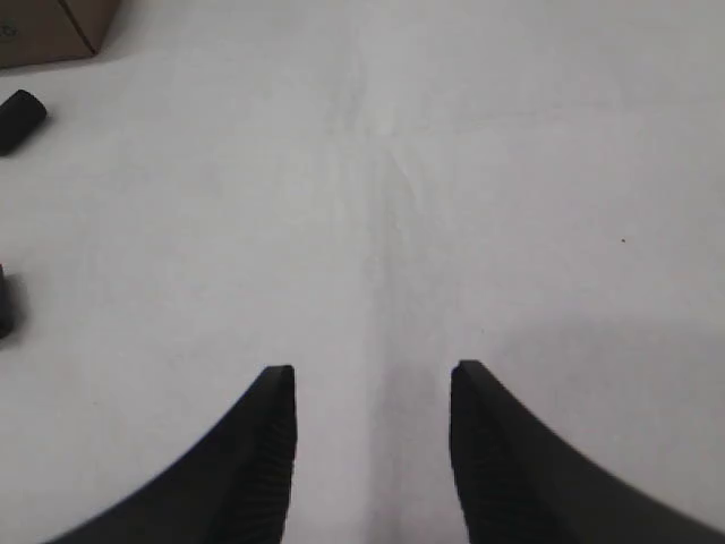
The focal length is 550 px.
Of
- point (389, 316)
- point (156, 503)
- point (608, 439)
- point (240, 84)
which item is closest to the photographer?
point (156, 503)

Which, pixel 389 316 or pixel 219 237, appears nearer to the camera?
pixel 389 316

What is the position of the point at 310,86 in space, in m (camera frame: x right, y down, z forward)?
(-0.032, -0.089, 0.306)

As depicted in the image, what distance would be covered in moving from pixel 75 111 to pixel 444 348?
9.80 inches

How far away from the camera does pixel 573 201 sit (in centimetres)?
24.0

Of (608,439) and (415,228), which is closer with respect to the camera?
(608,439)

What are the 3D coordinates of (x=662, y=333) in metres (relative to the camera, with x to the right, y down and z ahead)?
(0.104, 0.031, 0.199)

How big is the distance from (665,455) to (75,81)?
35.1 centimetres

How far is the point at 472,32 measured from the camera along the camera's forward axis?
32.1cm

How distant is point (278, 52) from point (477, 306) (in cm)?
20.4

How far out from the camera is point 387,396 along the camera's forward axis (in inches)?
7.72

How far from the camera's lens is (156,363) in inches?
8.42

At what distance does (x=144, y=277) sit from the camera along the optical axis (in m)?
0.239

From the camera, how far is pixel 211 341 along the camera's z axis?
21.7cm

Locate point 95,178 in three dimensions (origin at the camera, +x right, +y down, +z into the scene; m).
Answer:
(-0.137, -0.035, 0.280)

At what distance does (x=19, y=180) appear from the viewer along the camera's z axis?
284 mm

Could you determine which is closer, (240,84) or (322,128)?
(322,128)

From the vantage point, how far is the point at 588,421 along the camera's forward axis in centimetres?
18.4

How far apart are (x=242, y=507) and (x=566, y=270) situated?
0.572 feet

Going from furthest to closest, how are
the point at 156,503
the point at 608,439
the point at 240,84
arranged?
the point at 240,84 → the point at 608,439 → the point at 156,503

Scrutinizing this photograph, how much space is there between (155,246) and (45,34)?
16.4cm

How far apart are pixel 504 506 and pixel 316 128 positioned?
238mm

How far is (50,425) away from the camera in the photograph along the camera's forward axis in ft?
0.665
